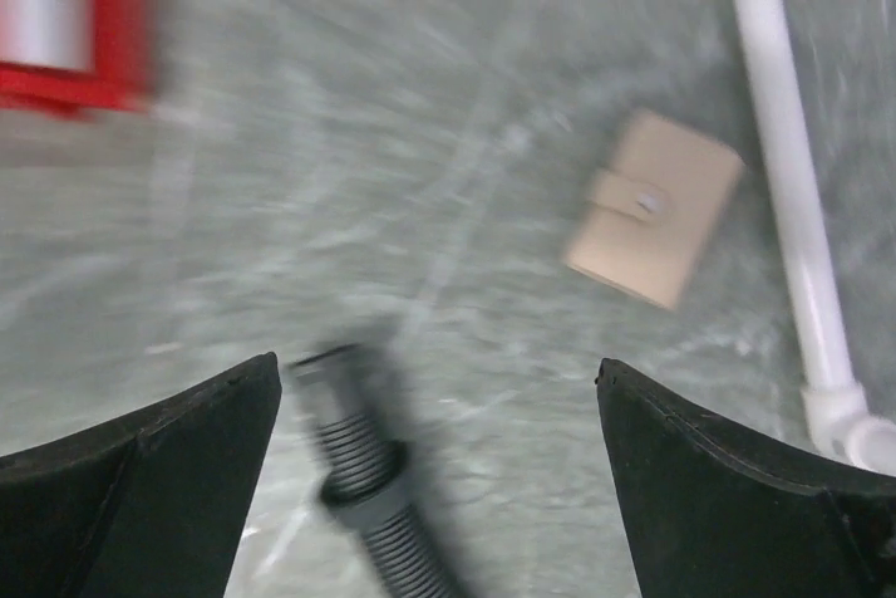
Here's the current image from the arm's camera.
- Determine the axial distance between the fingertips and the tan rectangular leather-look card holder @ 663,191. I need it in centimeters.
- 20cm
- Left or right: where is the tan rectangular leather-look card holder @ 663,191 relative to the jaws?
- right
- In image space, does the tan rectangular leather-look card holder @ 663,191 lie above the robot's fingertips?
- yes
